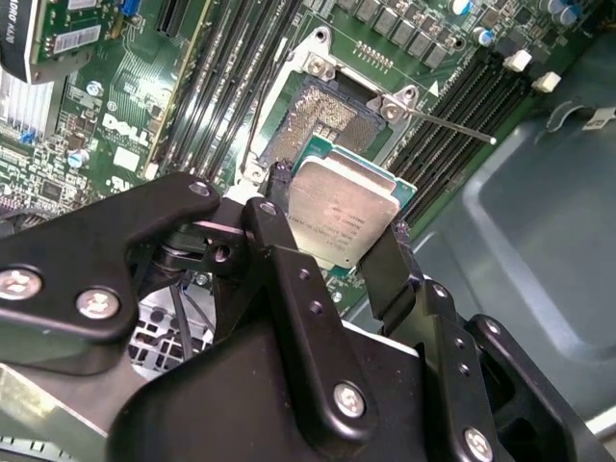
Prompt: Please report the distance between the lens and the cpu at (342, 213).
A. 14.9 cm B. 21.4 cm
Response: A

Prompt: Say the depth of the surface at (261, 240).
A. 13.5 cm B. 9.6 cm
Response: B

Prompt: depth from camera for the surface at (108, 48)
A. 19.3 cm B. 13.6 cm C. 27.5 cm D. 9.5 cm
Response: A

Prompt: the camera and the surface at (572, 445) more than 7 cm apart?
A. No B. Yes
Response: B

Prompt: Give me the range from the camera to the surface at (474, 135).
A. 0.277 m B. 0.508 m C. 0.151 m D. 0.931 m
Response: C

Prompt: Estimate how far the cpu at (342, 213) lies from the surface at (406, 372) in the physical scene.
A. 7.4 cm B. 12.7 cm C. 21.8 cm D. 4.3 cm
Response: A

